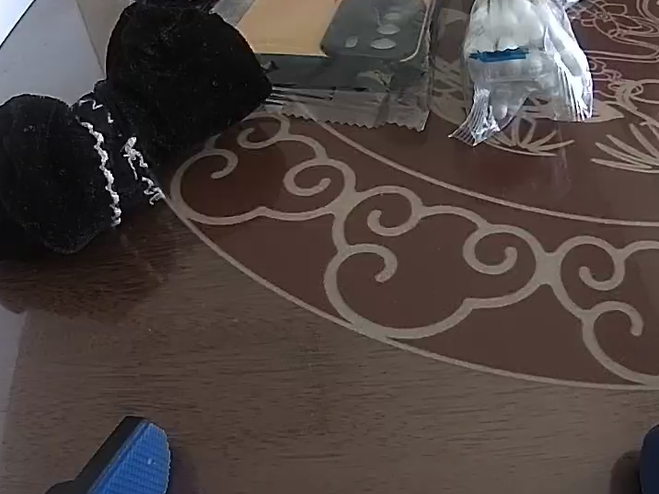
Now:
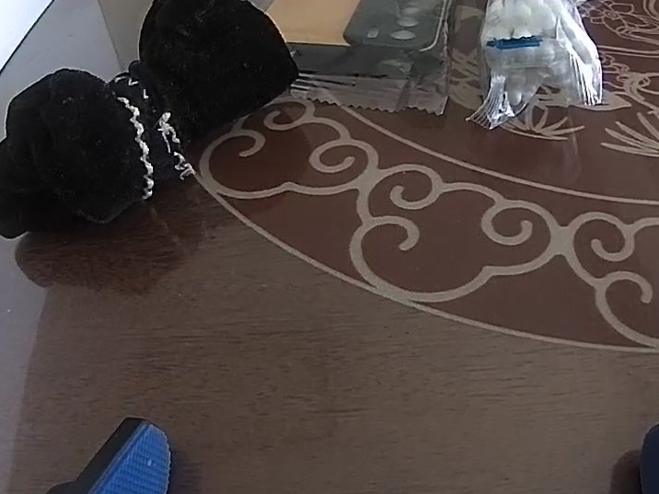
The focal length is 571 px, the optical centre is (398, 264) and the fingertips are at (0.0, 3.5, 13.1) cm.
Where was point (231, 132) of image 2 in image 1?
[202, 152]
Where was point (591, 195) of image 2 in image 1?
[579, 217]
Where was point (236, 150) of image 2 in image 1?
[207, 171]
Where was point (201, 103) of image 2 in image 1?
[168, 125]
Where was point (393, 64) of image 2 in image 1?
[372, 76]
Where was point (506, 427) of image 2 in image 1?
[487, 471]
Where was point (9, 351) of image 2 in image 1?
out of view
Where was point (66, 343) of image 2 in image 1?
[39, 378]
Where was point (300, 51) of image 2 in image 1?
[276, 64]
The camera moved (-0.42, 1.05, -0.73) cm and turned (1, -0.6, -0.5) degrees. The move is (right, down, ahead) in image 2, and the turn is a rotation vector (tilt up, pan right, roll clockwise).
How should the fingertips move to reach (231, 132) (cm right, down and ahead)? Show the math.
Match in image 1: (202, 152)
Lens distortion: small
Without the rotation = (202, 152) rotated by (-1, 0.6, 0.5) degrees = (210, 161)
Shift in y = 161 - 132 = 29 px
Pixels from centre = 161 - 264 = -103 px
Depth = (focal length · move down - pixels from centre · move ahead) / shift = (571 · 1.05 - (-103) · (-0.73)) / 29 = (599.55 - 75.19) / 29 = 524.36 / 29 = 18.1 cm
Right of the camera ≈ -5.6 cm
Down from the camera ≈ -4.4 cm
From the fingertips = (right, down, depth) - fingertips = (-5.6, -4.4, 18.1) - (0.0, 3.5, 13.1) = (-5.6, -7.9, 5.0) cm
Between the fingers? no
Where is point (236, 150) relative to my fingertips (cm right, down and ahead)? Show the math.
Match in image 1: (207, 171)
Lens distortion: small
Without the rotation = (207, 171) rotated by (-1, 0.6, 0.5) degrees = (215, 180)
Shift in y = 180 - 150 = 30 px
Pixels from centre = 180 - 264 = -84 px
Depth = (focal length · move down - pixels from centre · move ahead) / shift = (571 · 1.05 - (-84) · (-0.73)) / 30 = (599.55 - 61.32) / 30 = 538.23 / 30 = 17.9 cm
Right of the camera ≈ -5.3 cm
Down from the camera ≈ -3.8 cm
From the fingertips = (right, down, depth) - fingertips = (-5.3, -3.8, 17.9) - (0.0, 3.5, 13.1) = (-5.3, -7.3, 4.8) cm
Between the fingers? no
